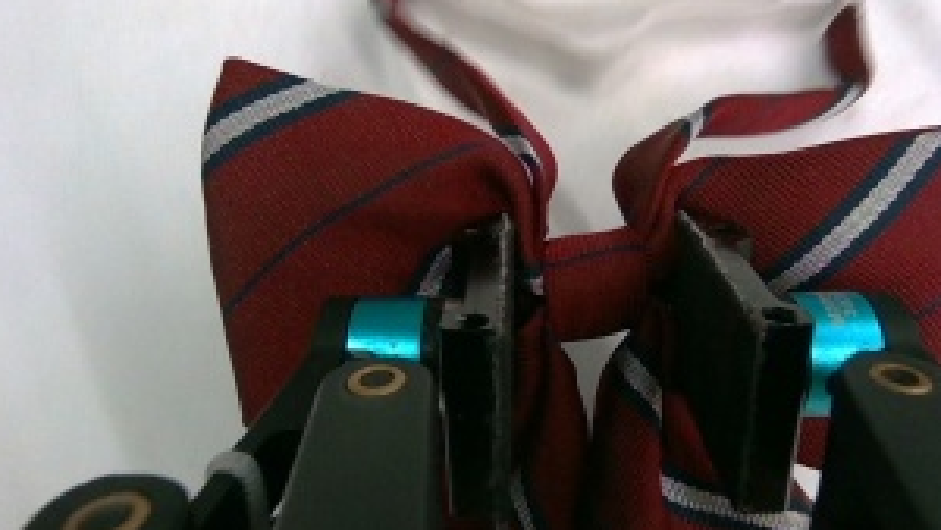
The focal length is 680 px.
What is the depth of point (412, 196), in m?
0.098
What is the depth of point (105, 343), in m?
0.138
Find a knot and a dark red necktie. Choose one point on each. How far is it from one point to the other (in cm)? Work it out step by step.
Knot: at (594, 265), depth ≈ 9.8 cm
Dark red necktie: at (349, 177), depth ≈ 9.7 cm
Offset across the image ≈ 3.7 cm
Depth offset = 9.8 - 9.7 = 0.1 cm
Straight-line distance = sqrt(offset across the image^2 + depth offset^2) = sqrt(3.7^2 + 0.1^2) = 3.7 cm
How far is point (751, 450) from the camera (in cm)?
7.4
